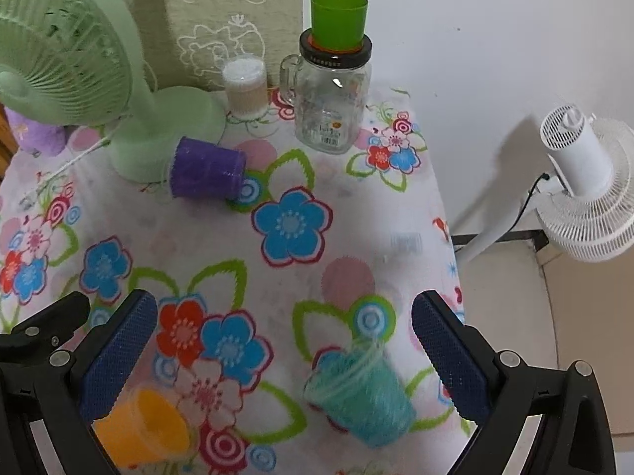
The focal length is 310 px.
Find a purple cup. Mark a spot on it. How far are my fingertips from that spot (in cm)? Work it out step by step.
Where the fingertips would meet: pixel (286, 290), depth ~ 12.9 cm
Purple cup: pixel (206, 174), depth ~ 30.5 cm
Ahead = object depth - fingertip depth = 30.5 - 12.9 = 17.6 cm
Right of the fingertips ~ -8.0 cm
Down from the fingertips ~ -6.8 cm
Total distance = sqrt(ahead**2 + right**2 + down**2) = sqrt(17.6**2 + (-8.0)**2 + (-6.8)**2) = 20.5 cm
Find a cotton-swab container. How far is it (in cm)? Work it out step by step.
Position in the image: (243, 85)
Edges: (224, 90), (267, 85)
Size in pixels = sqrt((267 - 224)**2 + (90 - 85)**2) = 43 px
Actual size ~ 5.5 cm
Distance from the camera = focal length * actual size / size in pixels = 310 * 5.5 / 43 = 39.7 cm
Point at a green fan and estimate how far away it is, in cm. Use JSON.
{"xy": [51, 58], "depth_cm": 15.4}
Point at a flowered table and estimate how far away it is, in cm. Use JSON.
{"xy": [385, 234], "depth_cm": 32.0}
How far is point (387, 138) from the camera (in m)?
0.390
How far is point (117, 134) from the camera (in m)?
0.390
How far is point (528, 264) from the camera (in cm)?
101.1
